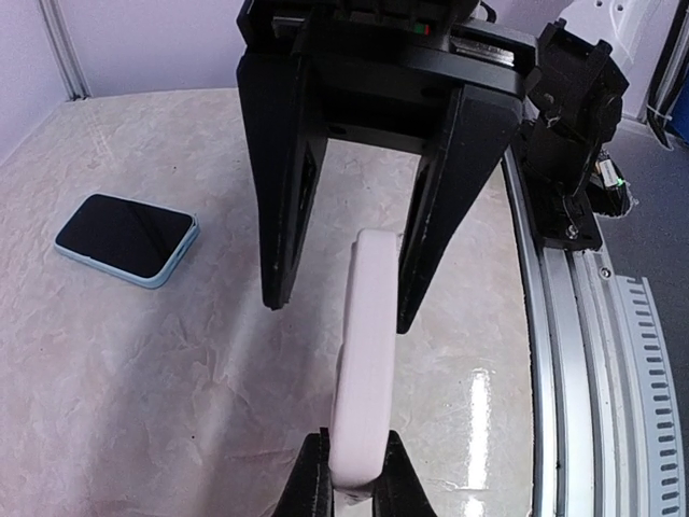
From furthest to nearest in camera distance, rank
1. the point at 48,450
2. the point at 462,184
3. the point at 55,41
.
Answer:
the point at 55,41 → the point at 48,450 → the point at 462,184

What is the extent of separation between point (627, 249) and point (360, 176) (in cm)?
26.9

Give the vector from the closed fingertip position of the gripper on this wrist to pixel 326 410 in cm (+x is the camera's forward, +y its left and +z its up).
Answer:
(12.5, 1.3, -4.2)

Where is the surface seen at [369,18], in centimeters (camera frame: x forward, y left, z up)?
(10.4, -0.8, 7.6)

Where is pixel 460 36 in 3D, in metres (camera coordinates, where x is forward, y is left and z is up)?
(0.097, -0.034, 0.067)

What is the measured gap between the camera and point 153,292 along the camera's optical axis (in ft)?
0.89

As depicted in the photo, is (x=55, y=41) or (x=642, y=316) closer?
(x=642, y=316)

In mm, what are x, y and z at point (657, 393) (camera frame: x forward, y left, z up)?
(206, -235, -101)

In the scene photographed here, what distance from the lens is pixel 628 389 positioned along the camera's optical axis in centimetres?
21.2

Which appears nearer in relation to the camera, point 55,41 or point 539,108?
point 539,108

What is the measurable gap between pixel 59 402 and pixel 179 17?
544mm

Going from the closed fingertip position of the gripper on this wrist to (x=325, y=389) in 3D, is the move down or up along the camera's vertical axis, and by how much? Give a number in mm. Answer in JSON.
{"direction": "down", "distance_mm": 30}

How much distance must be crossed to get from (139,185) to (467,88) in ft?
1.18

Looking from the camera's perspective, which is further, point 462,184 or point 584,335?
point 584,335

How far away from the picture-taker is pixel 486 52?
9.7 centimetres

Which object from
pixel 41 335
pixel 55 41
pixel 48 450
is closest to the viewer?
pixel 48 450

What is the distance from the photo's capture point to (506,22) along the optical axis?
0.42m

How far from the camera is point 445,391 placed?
8.86 inches

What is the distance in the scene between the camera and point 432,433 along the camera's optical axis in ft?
0.69

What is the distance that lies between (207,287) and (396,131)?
0.20 m

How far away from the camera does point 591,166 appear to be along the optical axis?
0.28 m

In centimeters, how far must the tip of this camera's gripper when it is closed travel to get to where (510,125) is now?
9.9

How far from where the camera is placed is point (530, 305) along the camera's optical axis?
0.863 feet

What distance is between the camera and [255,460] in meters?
0.20

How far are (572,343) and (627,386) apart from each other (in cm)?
5.7

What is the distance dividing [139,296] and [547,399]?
0.31 meters

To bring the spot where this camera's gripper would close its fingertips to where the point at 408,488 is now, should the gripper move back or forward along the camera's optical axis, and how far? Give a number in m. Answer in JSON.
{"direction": "back", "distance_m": 0.030}
